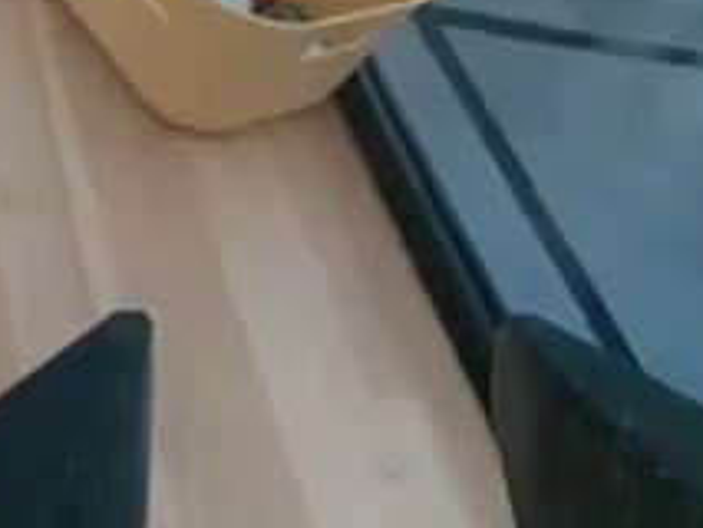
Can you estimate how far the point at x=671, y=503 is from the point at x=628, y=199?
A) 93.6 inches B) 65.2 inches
A
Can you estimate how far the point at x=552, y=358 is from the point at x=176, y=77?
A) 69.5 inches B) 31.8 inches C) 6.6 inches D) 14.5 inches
D
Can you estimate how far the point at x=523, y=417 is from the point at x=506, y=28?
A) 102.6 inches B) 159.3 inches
A
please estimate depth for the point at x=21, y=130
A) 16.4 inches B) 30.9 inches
A
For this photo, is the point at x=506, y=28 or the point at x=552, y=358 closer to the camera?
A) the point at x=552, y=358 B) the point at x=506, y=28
A
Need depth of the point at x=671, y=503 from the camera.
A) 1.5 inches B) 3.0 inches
B
